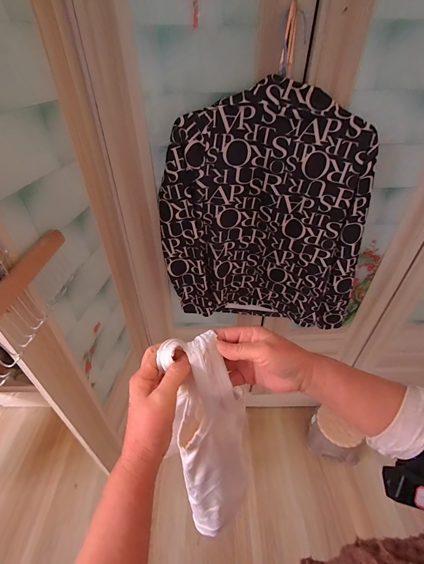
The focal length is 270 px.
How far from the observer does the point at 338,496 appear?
105.4 centimetres

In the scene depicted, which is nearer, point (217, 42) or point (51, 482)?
point (217, 42)

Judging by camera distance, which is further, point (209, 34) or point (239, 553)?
point (239, 553)

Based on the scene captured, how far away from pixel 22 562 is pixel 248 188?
53.93 inches

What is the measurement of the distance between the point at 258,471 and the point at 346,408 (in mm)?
1020

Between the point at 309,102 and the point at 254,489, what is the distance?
1254 mm

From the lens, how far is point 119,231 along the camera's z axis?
707 mm

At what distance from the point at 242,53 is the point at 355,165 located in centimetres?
29.4

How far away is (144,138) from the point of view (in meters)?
0.572

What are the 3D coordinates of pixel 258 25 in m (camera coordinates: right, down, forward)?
(0.077, -0.425, 0.454)

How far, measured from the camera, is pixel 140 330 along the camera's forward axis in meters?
0.933

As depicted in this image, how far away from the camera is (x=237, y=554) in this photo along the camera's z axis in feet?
3.054

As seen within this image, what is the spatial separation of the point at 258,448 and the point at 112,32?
1.378 metres

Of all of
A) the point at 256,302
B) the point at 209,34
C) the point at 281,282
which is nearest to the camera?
the point at 209,34

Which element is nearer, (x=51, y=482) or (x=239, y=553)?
(x=239, y=553)

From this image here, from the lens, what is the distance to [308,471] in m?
1.123

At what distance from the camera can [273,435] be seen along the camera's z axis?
120.9cm

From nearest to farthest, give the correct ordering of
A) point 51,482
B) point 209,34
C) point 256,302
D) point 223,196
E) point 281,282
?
point 209,34 → point 223,196 → point 281,282 → point 256,302 → point 51,482

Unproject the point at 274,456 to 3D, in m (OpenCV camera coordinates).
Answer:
(0.261, 0.735, 1.158)

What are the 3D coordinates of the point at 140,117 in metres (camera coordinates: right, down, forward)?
(-0.143, -0.328, 0.546)

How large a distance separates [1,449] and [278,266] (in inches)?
53.96

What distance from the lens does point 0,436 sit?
1.205m

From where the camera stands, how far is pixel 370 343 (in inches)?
41.14
